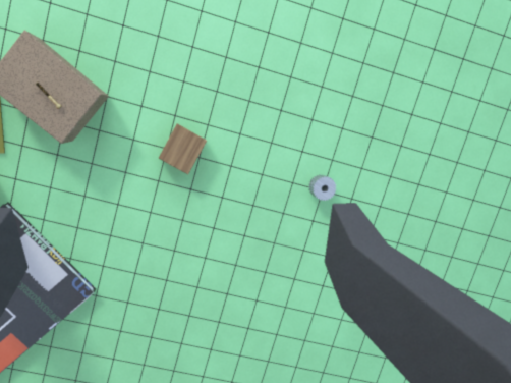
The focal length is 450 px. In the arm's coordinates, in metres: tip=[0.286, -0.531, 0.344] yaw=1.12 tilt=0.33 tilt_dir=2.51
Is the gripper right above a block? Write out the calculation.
Block: at (182, 149)
Where the gripper would land: (179, 154)
Offset right in the picture ~ 0.004 m
Offset up in the picture ~ 0.004 m
Picture right, in the arm's axes = (cos(yaw), sin(yaw)) = (cos(1.12), sin(1.12)) = (0.436, 0.900)
Picture up, in the arm's axes = (-sin(yaw), cos(yaw)) = (-0.900, 0.436)
Move = offset right * picture right + offset up * picture up = 0.004 * (0.436, 0.900) + 0.004 * (-0.900, 0.436) = (-0.002, 0.005) m
Target = tip + move = (0.286, -0.531) + (-0.002, 0.005) = (0.284, -0.526) m
Distance to move = sqrt((-0.002)**2 + 0.005**2) = 0.005 m
Lined up (within 0.02 m)? 0.005 < 0.02, so yes
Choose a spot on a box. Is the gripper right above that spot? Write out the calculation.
Box: at (54, 79)
Where the gripper would land: (179, 154)
Offset right in the picture ~ -0.099 m
Offset up in the picture ~ 0.063 m
Picture right, in the arm's axes = (cos(yaw), sin(yaw)) = (cos(1.12), sin(1.12)) = (0.436, 0.900)
Picture up, in the arm's axes = (-sin(yaw), cos(yaw)) = (-0.900, 0.436)
Move = offset right * picture right + offset up * picture up = -0.099 * (0.436, 0.900) + 0.063 * (-0.900, 0.436) = (-0.100, -0.062) m
Target = tip + move = (0.286, -0.531) + (-0.100, -0.062) = (0.186, -0.593) m
Distance to move = sqrt((-0.100)**2 + (-0.062)**2) = 0.118 m
Lined up (within 0.02 m)? 0.118 >= 0.02, so no
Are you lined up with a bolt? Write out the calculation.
Bolt: at (49, 96)
Where the gripper would land: (179, 154)
Offset right in the picture ~ -0.103 m
Offset up in the picture ~ 0.050 m
Picture right, in the arm's axes = (cos(yaw), sin(yaw)) = (cos(1.12), sin(1.12)) = (0.436, 0.900)
Picture up, in the arm's axes = (-sin(yaw), cos(yaw)) = (-0.900, 0.436)
Move = offset right * picture right + offset up * picture up = -0.103 * (0.436, 0.900) + 0.050 * (-0.900, 0.436) = (-0.090, -0.071) m
Target = tip + move = (0.286, -0.531) + (-0.090, -0.071) = (0.196, -0.602) m
Distance to move = sqrt((-0.090)**2 + (-0.071)**2) = 0.115 m
Lined up (within 0.02 m)? 0.115 >= 0.02, so no
